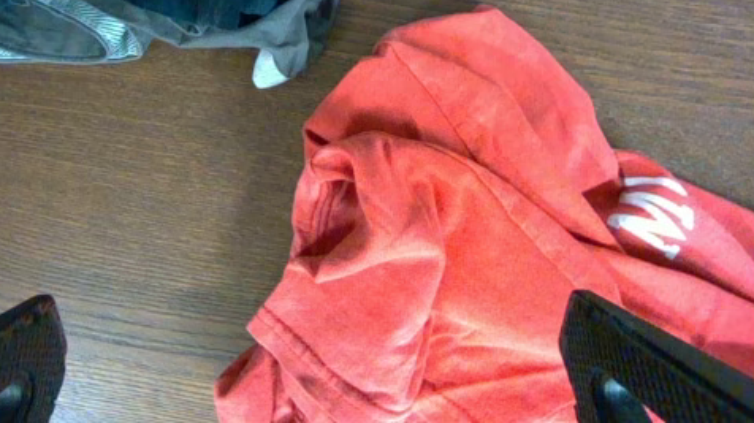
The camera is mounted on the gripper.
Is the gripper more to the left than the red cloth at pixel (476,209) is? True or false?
True
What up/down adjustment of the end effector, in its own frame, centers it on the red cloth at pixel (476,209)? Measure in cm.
down 5.4
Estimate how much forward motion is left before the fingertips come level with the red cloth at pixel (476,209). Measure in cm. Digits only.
11.7
